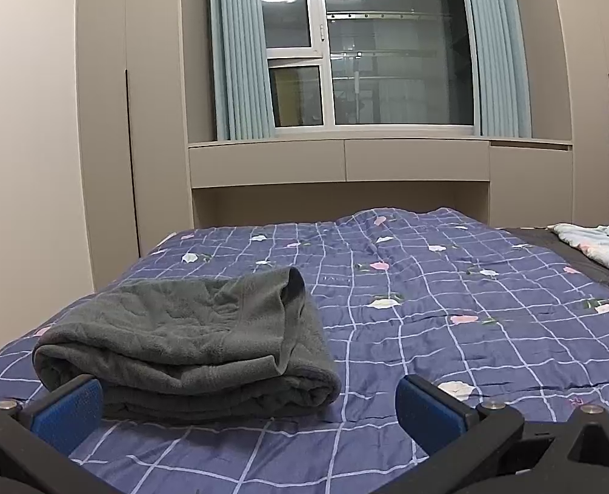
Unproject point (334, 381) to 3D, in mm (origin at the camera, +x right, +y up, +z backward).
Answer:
(27, -116, -384)

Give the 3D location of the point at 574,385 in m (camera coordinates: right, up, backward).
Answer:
(0.278, -0.134, -0.385)

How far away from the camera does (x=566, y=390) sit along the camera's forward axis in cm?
38.0

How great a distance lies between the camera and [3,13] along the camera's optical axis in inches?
50.42

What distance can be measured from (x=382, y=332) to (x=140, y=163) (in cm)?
168.2

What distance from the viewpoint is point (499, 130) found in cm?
229.0

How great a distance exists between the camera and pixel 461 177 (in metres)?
1.933

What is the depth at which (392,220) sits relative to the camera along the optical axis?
1.353m

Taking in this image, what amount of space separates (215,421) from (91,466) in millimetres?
119

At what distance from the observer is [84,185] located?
6.470ft

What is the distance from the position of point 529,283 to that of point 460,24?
2.400m

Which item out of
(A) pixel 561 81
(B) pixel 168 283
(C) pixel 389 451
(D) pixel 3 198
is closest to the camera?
(C) pixel 389 451

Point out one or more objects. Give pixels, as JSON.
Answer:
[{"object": "curtained window", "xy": [371, 40]}]

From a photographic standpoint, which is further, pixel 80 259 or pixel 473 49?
pixel 473 49

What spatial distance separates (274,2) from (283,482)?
2682 millimetres

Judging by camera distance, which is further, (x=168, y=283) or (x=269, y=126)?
(x=269, y=126)

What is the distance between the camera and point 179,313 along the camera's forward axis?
456mm

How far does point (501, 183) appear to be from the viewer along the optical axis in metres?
1.929
